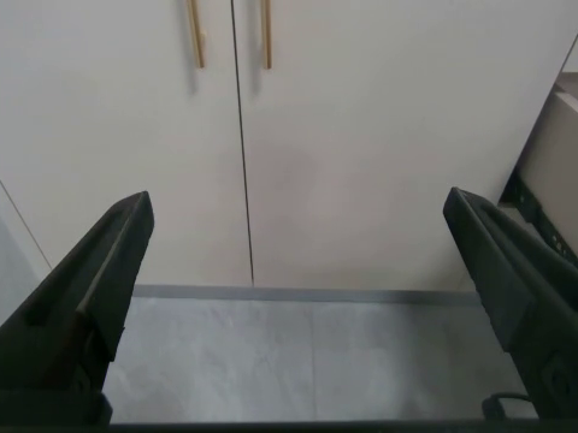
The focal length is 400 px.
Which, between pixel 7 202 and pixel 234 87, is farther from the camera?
pixel 7 202

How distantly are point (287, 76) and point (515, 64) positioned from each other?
261 mm

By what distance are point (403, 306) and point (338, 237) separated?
29.4 centimetres

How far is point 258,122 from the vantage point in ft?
1.68

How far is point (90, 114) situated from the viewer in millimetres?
501

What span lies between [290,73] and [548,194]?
1.186ft

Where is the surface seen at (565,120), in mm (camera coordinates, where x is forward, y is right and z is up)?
(484, 329, 114)

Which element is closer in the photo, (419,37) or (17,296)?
(419,37)

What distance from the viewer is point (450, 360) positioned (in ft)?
2.49

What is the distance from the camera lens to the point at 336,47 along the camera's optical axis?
44.8cm

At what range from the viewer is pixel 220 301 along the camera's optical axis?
851 millimetres

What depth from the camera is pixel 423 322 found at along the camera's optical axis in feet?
2.67

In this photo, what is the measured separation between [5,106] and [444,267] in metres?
0.71

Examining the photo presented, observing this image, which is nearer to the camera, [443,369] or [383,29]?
[383,29]

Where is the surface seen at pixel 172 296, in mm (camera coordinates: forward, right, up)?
(847, -253, -174)

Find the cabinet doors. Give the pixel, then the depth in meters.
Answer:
[233,132], 0.521 meters

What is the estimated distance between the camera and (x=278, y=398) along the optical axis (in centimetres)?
70.1

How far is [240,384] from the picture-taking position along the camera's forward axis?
0.72 meters
